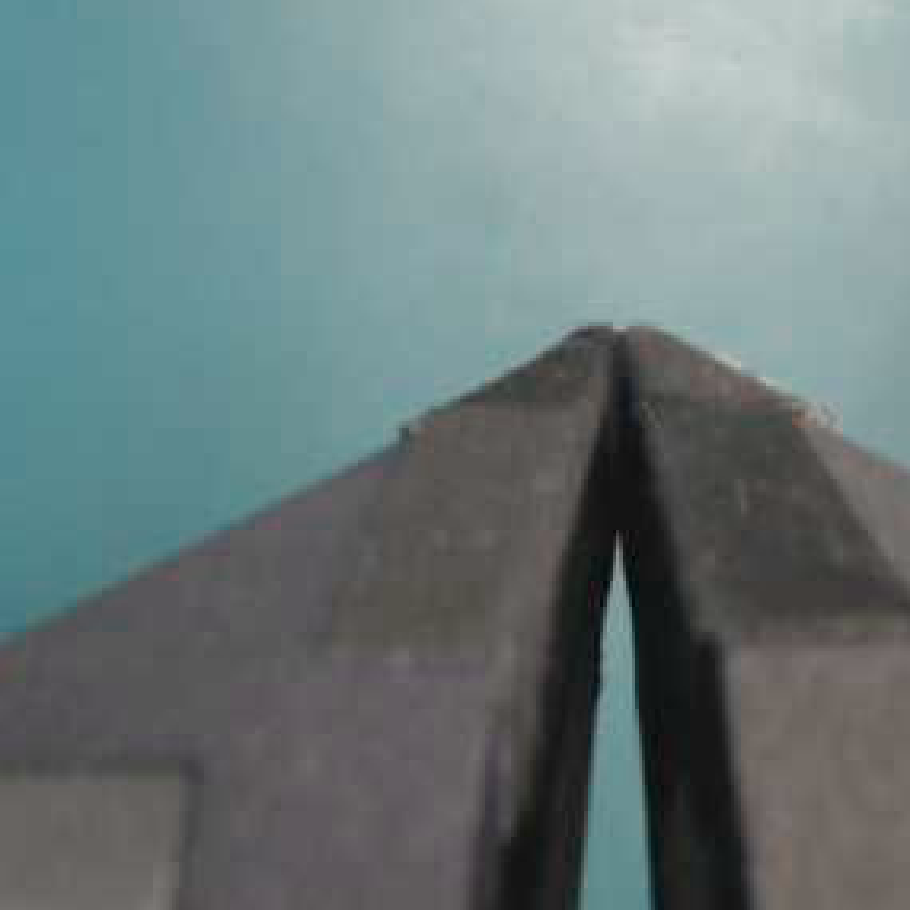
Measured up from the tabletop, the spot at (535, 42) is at 0 mm.
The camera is 192 mm above the tabletop.
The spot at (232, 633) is 123 mm above the tabletop.
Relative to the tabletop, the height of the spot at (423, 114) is 0 mm.
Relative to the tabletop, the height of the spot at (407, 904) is 132 mm.
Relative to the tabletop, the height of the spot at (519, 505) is 114 mm.
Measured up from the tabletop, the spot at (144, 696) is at 126 mm.
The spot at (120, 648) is 123 mm above the tabletop.
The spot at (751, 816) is 131 mm above the tabletop.
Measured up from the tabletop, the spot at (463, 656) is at 126 mm.
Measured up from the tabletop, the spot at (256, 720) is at 128 mm.
